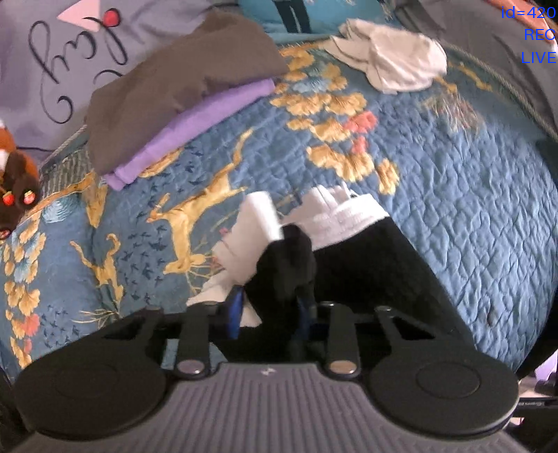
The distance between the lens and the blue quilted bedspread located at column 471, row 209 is 20.9 centimetres.
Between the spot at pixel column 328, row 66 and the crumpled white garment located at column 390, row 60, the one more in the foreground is the crumpled white garment located at column 390, row 60.
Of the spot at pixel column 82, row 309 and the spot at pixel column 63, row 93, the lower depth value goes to the spot at pixel column 82, row 309.
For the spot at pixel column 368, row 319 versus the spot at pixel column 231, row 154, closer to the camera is the spot at pixel column 368, row 319.
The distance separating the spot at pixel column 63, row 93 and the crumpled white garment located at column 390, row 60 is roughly 62.6 centimetres.
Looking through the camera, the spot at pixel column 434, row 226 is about 20.9 centimetres away.
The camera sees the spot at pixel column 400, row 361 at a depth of 5.8 centimetres.
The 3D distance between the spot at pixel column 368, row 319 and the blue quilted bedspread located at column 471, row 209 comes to 21.8 centimetres.
